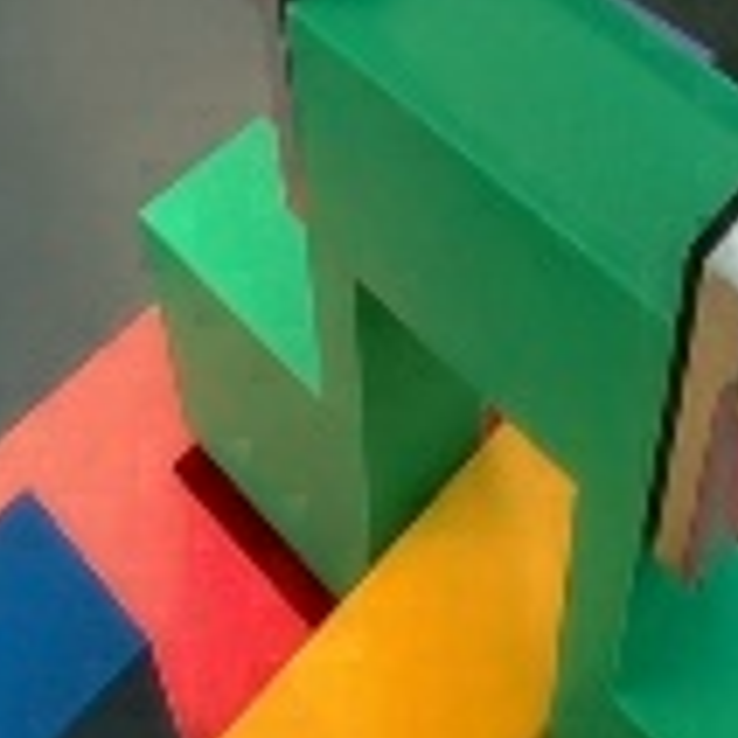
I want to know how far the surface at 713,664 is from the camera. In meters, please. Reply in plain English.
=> Looking through the camera, the surface at 713,664 is about 0.150 meters away.
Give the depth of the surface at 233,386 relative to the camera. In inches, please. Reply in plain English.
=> The z-distance from the camera to the surface at 233,386 is 8.2 inches.
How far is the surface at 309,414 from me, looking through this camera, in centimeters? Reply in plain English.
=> Along the camera's viewing axis, the surface at 309,414 is 18.7 centimeters out.
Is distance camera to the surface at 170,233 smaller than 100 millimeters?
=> No
